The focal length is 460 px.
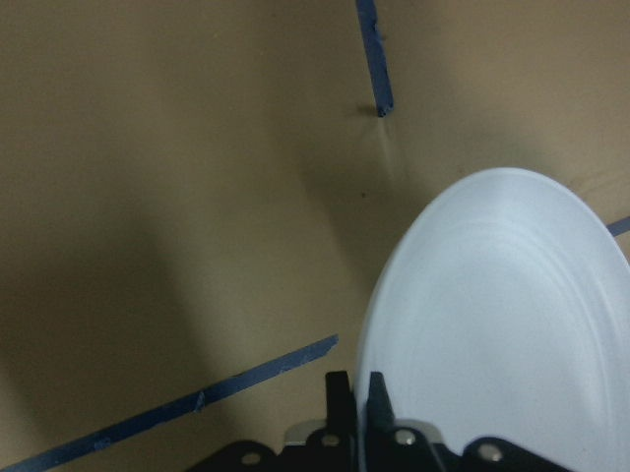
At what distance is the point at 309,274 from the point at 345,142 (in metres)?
0.072

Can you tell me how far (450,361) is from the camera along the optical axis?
192mm

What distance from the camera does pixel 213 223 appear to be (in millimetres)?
224

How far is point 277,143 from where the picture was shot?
0.225 metres

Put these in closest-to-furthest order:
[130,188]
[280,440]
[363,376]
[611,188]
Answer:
[363,376] < [130,188] < [280,440] < [611,188]

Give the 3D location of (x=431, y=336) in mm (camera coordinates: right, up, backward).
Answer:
(47, -41, -189)

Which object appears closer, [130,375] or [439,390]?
[439,390]

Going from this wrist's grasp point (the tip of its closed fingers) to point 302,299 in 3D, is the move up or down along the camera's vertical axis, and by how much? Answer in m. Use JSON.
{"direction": "up", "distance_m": 0.024}

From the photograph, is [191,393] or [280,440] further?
[280,440]

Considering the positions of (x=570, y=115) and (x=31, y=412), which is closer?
(x=31, y=412)

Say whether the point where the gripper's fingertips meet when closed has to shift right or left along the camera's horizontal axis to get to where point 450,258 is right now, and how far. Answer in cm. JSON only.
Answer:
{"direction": "right", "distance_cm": 4.4}

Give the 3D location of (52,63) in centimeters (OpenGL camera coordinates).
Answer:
(-11.1, 7.3, -19.1)

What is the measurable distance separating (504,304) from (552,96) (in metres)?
0.139

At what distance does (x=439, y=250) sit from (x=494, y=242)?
0.030m

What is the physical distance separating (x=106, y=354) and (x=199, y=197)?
8.9 cm

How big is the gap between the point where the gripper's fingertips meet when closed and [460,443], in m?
0.063

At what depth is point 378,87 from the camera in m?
0.234

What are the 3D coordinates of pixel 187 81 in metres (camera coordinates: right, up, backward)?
(-0.059, 0.071, -0.207)

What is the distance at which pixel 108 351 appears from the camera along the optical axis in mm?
223

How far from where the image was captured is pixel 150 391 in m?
0.233

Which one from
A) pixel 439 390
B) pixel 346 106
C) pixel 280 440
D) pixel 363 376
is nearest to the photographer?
pixel 363 376

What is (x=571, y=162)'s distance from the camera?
0.921ft

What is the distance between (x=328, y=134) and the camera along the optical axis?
0.759 feet

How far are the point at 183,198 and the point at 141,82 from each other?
0.178 ft

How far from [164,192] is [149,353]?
0.082m

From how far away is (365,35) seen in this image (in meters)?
0.227

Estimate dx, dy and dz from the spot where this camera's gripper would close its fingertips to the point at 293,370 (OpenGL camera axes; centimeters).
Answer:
(-2.6, -1.6, -9.4)
